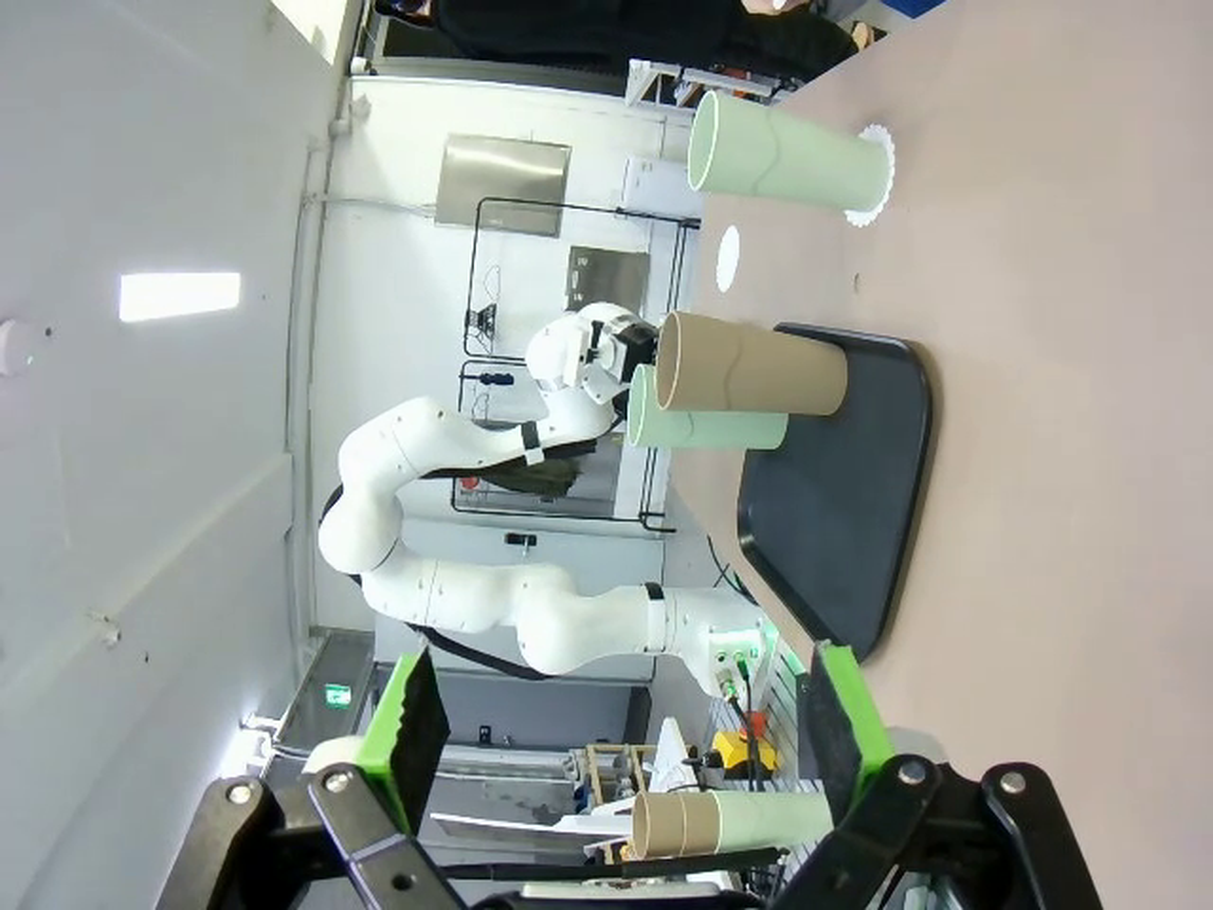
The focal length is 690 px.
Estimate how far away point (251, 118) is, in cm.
270.8
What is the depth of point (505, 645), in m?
4.547
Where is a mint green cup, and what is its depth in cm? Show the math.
Position in the image: (654, 427)
Opposite edges: (630, 401), (764, 449)
Size in pixels = sqrt((764 - 630)^2 + (449 - 401)^2) = 142 px
True size ≈ 15.1 cm
Depth = focal length * true size / size in pixels = 690 * 15.1 / 142 = 73.4 cm
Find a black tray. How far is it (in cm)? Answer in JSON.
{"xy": [827, 503], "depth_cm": 60.1}
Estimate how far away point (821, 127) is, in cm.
50.3
